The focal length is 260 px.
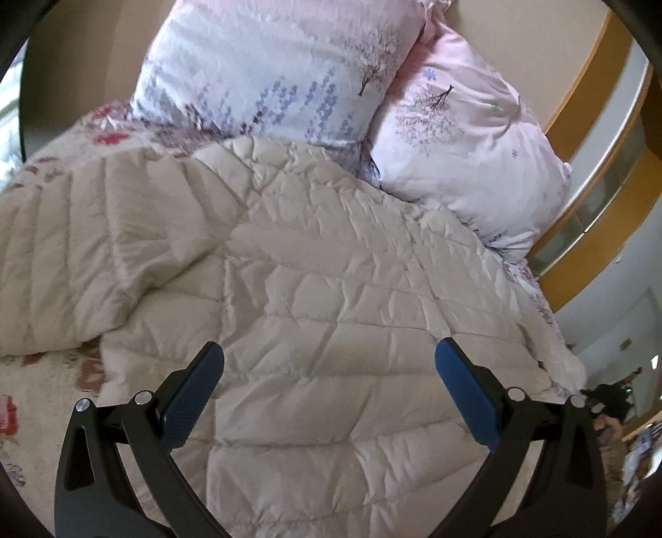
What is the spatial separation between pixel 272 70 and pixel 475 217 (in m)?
0.404

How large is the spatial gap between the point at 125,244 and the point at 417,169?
373 mm

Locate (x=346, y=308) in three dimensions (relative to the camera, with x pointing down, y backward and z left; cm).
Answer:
(2.9, -18.6, -1.3)

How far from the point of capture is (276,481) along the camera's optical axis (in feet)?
0.292

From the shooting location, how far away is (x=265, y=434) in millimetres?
107

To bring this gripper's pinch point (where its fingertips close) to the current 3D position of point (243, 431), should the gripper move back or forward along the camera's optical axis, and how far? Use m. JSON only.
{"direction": "back", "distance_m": 0.026}

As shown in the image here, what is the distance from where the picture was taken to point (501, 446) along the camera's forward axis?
0.042 metres

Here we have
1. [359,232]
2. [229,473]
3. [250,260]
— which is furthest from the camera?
[359,232]

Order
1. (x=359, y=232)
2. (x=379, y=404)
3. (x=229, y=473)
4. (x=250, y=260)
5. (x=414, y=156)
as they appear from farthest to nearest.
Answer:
(x=414, y=156) > (x=359, y=232) > (x=250, y=260) > (x=379, y=404) > (x=229, y=473)

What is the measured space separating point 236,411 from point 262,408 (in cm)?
1.4

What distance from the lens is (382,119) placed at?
332 mm

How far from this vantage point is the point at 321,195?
0.267 meters

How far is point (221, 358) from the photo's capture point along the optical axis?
0.103 m

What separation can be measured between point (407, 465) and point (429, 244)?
269 mm

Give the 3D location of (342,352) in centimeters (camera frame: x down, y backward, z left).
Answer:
(5.4, -16.0, -0.9)

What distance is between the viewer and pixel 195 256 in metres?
0.153

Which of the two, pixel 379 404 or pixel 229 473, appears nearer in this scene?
pixel 229 473

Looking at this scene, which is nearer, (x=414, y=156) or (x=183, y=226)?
(x=183, y=226)

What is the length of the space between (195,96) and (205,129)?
0.056 m

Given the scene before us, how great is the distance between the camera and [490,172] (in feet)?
1.152

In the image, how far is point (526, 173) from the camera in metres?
0.351

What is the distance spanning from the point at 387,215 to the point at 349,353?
20.2cm

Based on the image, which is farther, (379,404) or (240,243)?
(240,243)

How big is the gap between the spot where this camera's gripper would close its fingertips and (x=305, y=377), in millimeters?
32

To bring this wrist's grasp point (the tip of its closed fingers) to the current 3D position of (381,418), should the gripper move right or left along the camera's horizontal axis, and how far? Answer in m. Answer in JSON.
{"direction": "right", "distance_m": 0.033}

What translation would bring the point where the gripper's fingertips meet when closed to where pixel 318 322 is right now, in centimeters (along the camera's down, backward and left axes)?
(0.0, -3.8, 0.7)

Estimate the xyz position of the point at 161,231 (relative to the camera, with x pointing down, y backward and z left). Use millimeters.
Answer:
(-26, -145, 114)
